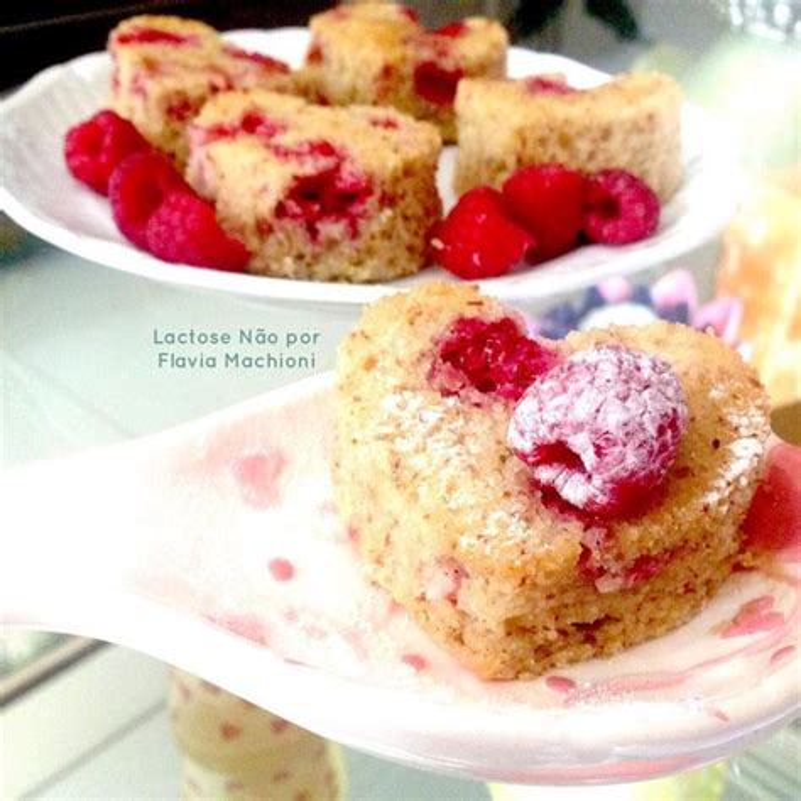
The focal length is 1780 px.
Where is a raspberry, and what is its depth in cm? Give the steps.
Position in the image: (602, 428)
Edges: (533, 472), (678, 381)
Span in the image = √((678 - 533)² + (472 - 381)²) = 171 px
Physical span ≈ 2.3 cm
Distance = focal length · physical span / span in the image = 1780 · 2.3 / 171 = 23.9 cm
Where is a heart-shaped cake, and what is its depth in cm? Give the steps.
Position in the image: (543, 474)
Edges: (337, 433), (742, 517)
Span in the image = √((742 - 337)² + (517 - 433)²) = 414 px
Physical span ≈ 5.7 cm
Distance = focal length · physical span / span in the image = 1780 · 5.7 / 414 = 24.5 cm
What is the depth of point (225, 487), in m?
0.269
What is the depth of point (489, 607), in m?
0.240
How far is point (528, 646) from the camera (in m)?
0.243
